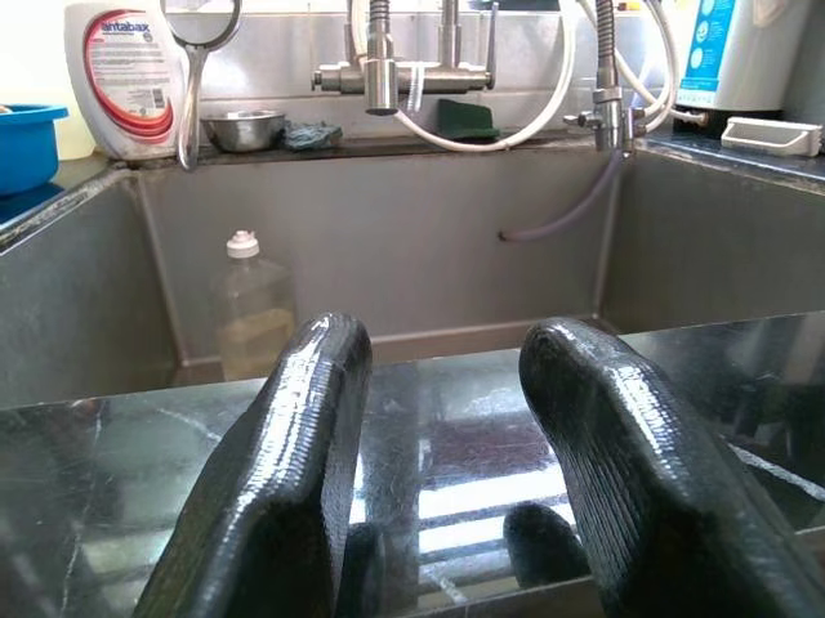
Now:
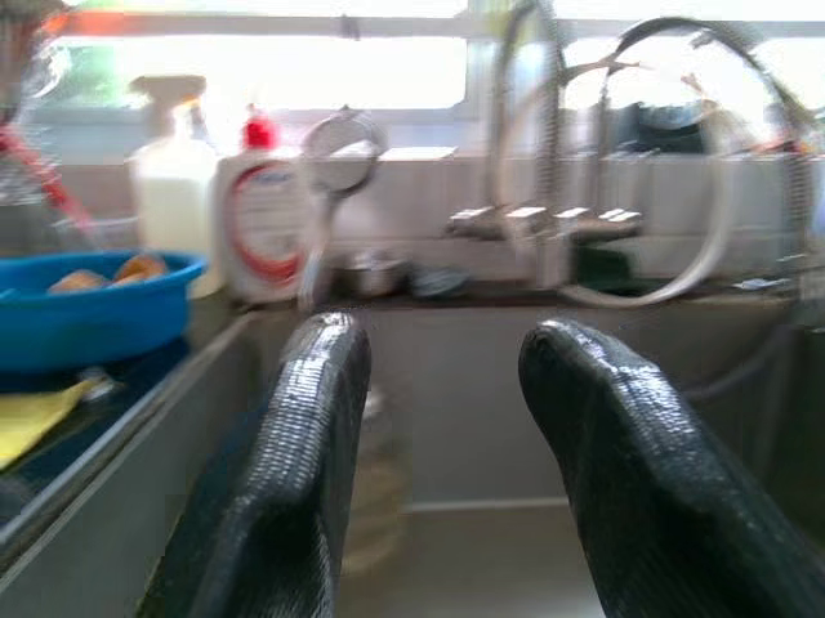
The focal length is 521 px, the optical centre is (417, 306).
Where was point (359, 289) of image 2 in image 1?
[235, 142]
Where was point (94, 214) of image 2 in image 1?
out of view
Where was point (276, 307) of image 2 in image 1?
[152, 164]
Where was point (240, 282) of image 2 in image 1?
[109, 137]
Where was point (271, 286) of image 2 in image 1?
[143, 142]
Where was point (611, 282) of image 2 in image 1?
[469, 131]
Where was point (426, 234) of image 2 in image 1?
[297, 91]
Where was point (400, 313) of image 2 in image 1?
[276, 165]
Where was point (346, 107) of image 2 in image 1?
out of view
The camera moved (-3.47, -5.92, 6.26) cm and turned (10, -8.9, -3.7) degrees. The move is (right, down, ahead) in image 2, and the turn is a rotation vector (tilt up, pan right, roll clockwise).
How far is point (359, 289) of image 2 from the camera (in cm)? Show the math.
In image 1: (235, 142)
Lens distortion: small
Without the rotation = (235, 142) rotated by (-10, 8.9, 3.7) degrees = (334, 234)
Parallax in y = 234 - 289 = -55 px
Pixels from centre = 234 - 306 = -72 px
Depth = (focal length * move down - pixels from centre * move ahead) / parallax = (521 * (-5.92) - (-72) * 6.26) / (-55) = (-3084.32 - (-450.72)) / (-55) = -2633.6 / (-55) = 47.9 cm
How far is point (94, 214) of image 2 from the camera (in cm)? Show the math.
In image 1: out of view, so can't triangulate
Depth ~ 49.2 cm
